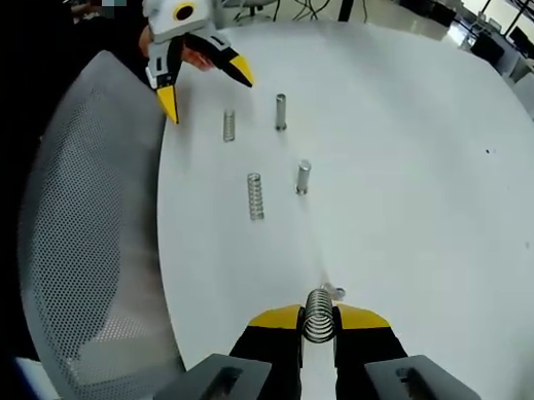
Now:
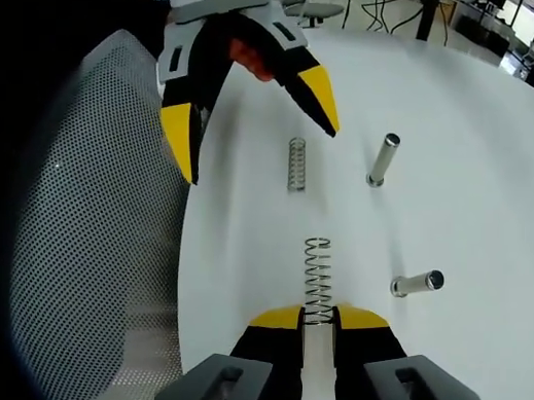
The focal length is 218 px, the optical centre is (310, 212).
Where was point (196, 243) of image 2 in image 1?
[168, 188]
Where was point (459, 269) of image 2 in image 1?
[351, 180]
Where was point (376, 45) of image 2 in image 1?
[296, 34]
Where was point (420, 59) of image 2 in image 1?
[336, 40]
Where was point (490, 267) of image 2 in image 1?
[383, 179]
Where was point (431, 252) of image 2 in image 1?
[325, 169]
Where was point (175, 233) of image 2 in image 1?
[152, 190]
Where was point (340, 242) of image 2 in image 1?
[259, 169]
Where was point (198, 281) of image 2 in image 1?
[171, 211]
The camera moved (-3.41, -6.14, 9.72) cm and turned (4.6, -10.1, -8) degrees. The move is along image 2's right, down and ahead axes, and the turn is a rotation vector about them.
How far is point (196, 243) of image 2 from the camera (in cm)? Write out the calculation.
In image 1: (168, 188)
Lens distortion: too large to triangulate
Estimated depth ≈ 17.5 cm
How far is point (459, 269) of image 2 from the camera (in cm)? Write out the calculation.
In image 1: (351, 180)
Lens distortion: too large to triangulate
Estimated depth ≈ 16.1 cm
